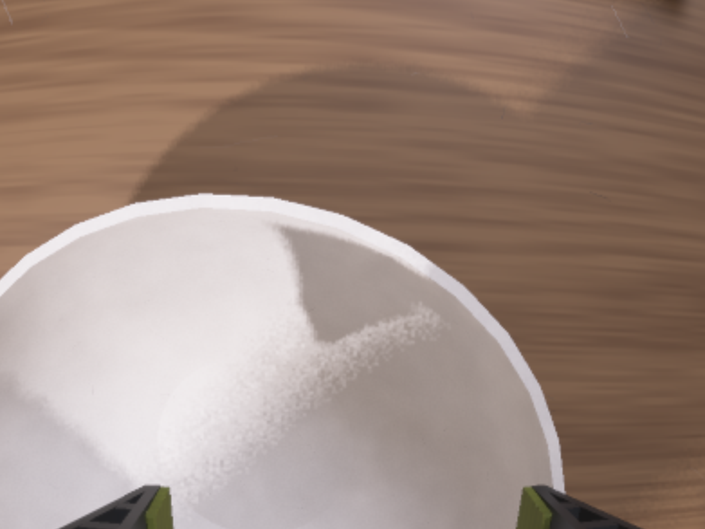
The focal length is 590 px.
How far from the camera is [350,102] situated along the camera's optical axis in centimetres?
19.4

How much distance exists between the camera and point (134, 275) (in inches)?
6.52

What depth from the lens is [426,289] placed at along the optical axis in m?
0.149

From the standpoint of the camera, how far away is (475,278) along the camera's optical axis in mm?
202

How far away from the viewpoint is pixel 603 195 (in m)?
0.201

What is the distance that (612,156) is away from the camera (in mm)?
199

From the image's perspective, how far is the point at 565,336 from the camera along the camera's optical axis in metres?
0.206

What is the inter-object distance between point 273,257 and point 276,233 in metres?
0.015

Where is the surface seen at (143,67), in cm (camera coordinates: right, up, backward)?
(-7.2, 7.0, -19.0)

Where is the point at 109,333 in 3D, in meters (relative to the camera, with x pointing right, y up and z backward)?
(-0.079, -0.022, -0.178)

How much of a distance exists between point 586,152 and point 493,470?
0.115 metres

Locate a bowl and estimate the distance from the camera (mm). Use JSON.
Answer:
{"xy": [246, 408], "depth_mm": 200}

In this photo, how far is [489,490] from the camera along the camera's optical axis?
0.171m
